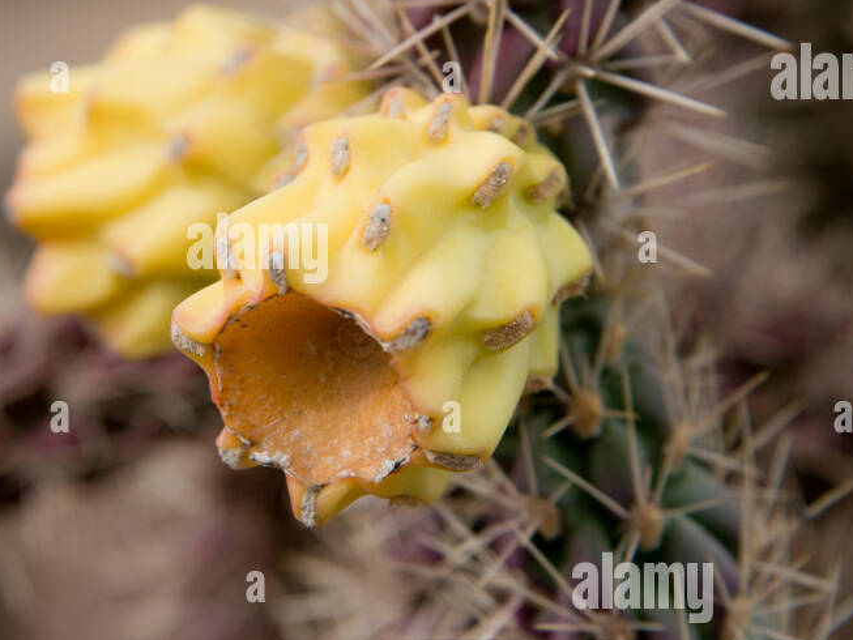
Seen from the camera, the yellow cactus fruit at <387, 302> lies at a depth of 164 millimetres.
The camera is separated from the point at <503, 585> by 198 millimetres.
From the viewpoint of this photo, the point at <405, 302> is 164 millimetres away.
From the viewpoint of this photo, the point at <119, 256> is 207 millimetres away.
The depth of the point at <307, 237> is 165 millimetres.
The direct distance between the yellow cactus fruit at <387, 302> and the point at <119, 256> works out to 48 millimetres.
